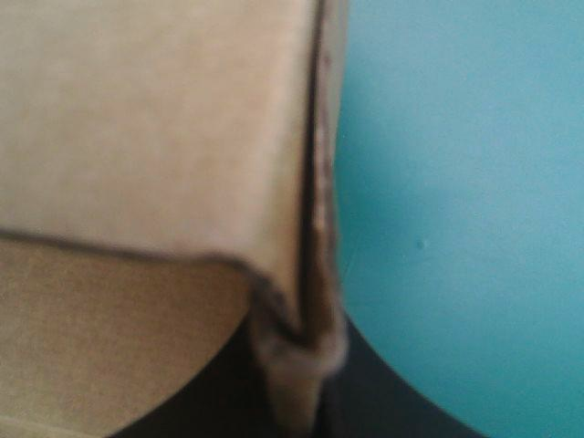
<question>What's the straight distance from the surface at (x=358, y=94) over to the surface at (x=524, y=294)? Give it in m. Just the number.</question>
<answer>0.126</answer>
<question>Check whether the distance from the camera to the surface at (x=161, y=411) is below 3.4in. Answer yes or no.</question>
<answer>yes</answer>
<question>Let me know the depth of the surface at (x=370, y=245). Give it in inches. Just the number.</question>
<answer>9.0</answer>
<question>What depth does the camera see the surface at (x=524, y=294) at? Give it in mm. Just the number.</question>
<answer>220</answer>
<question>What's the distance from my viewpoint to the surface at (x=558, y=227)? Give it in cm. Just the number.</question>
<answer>21.4</answer>
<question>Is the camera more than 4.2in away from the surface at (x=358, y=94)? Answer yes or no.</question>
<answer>yes</answer>
